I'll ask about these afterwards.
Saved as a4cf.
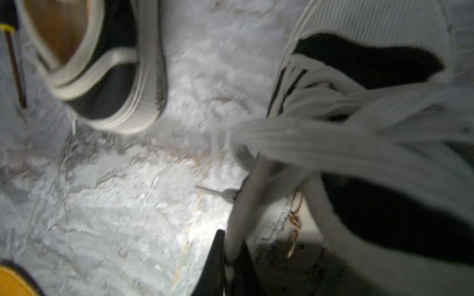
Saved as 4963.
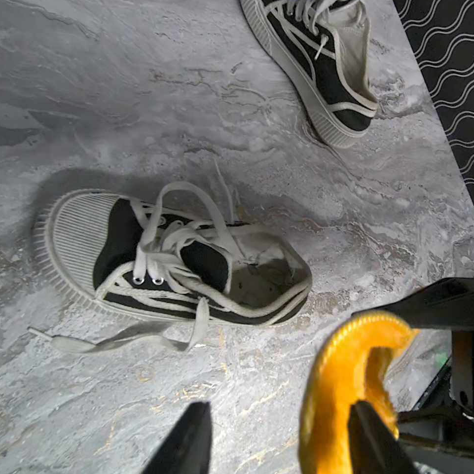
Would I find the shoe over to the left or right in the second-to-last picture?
Left.
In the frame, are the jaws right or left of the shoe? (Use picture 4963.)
Left.
